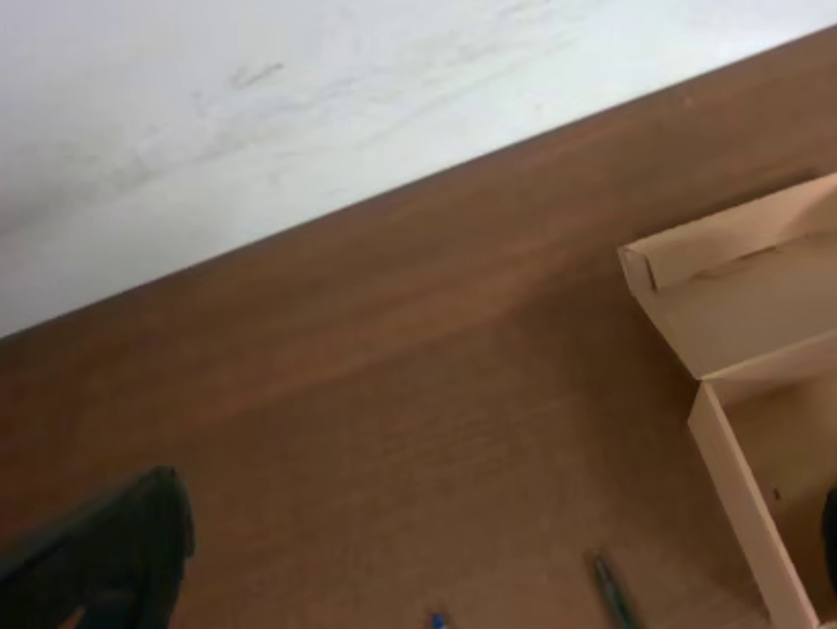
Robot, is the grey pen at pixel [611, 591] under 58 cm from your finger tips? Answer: Yes
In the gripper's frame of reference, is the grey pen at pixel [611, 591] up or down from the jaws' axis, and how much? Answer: Down: 30.7 cm
